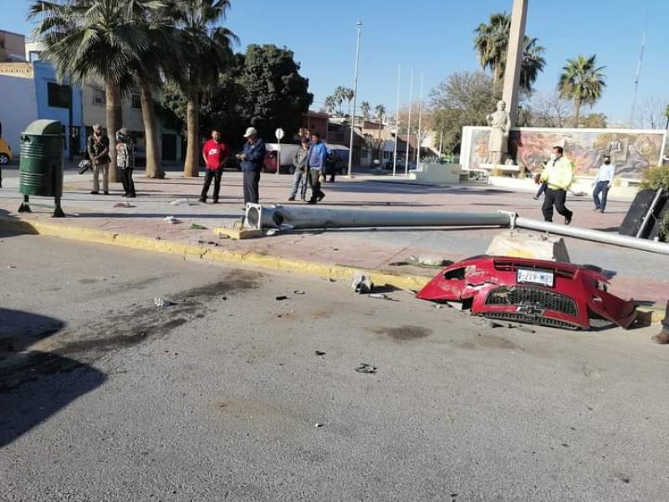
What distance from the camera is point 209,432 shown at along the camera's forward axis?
306cm

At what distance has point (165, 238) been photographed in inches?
328

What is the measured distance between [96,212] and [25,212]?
121 centimetres

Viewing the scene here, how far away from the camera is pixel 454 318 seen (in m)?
5.45

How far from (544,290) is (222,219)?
265 inches

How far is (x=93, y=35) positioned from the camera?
603 inches

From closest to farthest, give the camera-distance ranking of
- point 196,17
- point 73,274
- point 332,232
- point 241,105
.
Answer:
point 73,274 < point 332,232 < point 196,17 < point 241,105

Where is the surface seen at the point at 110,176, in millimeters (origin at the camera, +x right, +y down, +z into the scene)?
(-7235, -2421, 17844)

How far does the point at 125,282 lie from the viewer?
6.23 m

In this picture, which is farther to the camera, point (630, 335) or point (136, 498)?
point (630, 335)

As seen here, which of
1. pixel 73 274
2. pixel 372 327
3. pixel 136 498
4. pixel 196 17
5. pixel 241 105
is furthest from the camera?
pixel 241 105

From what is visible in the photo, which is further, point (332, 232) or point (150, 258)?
point (332, 232)

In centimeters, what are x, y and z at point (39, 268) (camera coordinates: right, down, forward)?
(-357, 22, 668)

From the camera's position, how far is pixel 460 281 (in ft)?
18.9

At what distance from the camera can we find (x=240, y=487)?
8.48ft

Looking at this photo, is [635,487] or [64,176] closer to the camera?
[635,487]

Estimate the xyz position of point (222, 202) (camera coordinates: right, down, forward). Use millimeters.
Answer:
(-2800, -1227, 13836)

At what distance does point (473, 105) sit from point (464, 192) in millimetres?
32232

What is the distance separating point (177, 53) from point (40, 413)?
1651cm

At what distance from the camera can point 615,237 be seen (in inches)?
341

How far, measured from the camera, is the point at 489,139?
40812 millimetres

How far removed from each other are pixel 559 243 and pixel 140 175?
21192mm

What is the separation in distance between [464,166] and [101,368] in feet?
138
